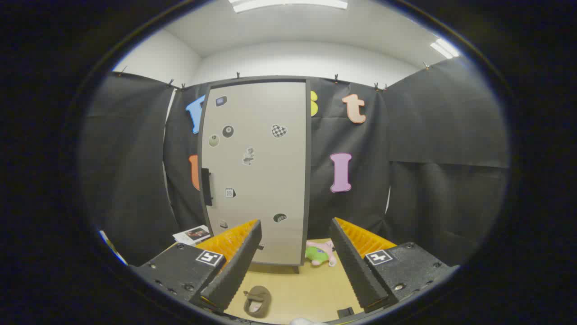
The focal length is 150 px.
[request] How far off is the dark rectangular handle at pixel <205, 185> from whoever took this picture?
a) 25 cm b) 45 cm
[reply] b
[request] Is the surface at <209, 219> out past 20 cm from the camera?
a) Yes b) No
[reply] a
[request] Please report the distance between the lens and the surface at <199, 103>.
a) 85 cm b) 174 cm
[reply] a
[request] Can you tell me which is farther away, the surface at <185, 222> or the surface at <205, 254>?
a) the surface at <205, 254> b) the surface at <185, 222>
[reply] b
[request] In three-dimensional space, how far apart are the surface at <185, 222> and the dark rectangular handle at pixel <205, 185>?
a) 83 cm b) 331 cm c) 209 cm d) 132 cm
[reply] a
